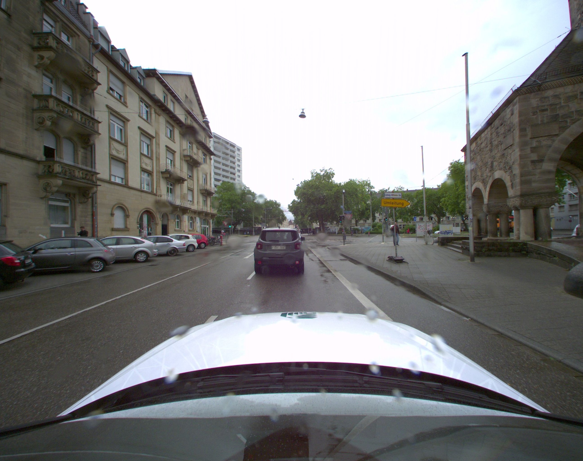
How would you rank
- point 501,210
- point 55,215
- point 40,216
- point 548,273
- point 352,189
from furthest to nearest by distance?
point 352,189 → point 55,215 → point 40,216 → point 501,210 → point 548,273

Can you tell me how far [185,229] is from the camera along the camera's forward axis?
29.3m

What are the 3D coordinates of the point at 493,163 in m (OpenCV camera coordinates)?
(10.03, -3.29, 11.04)

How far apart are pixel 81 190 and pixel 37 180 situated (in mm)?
2387

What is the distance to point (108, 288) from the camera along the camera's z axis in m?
6.53

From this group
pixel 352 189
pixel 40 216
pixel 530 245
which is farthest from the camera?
pixel 352 189

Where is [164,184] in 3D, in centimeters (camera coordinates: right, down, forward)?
(-1499, -504, 2488)

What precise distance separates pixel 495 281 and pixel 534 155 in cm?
692

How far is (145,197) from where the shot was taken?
850 inches

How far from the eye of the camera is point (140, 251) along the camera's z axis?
12294 mm

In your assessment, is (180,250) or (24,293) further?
(180,250)

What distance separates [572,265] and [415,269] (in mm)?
3429

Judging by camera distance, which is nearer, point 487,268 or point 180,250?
point 487,268

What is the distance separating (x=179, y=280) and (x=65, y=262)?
5.81 m

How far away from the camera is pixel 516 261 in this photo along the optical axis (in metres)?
7.79

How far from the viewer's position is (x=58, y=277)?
27.7 ft

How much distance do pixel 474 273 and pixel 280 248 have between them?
586 centimetres

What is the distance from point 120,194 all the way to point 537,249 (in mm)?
26063

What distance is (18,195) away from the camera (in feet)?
37.8

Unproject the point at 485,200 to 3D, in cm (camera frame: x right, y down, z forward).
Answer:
(1057, -157, 1214)

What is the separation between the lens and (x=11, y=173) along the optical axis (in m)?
11.3

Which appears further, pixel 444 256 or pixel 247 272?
pixel 444 256

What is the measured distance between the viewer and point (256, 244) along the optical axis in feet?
23.9
